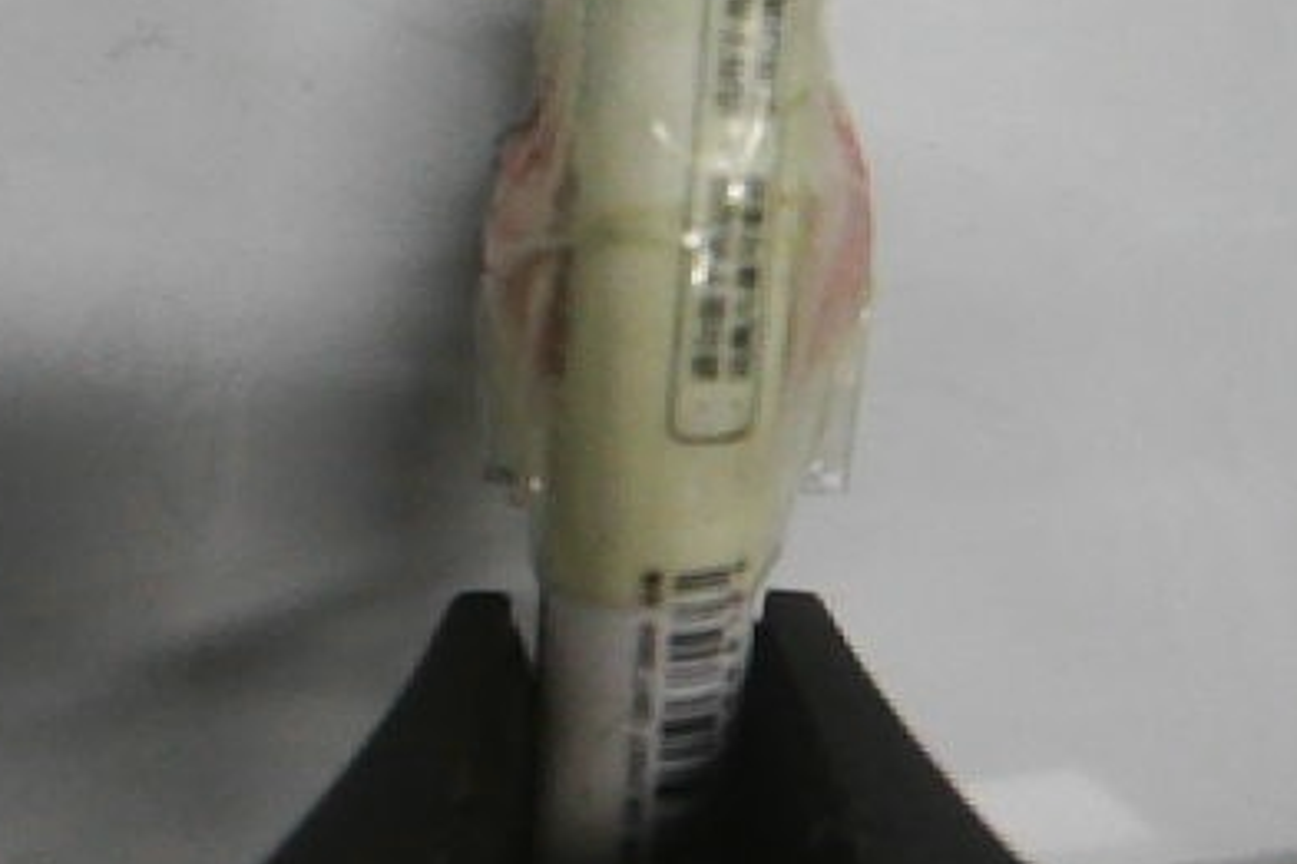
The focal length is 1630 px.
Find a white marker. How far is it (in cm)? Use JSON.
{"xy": [679, 216], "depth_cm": 9.2}
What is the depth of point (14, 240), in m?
0.129
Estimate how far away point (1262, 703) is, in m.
0.171
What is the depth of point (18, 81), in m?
0.123
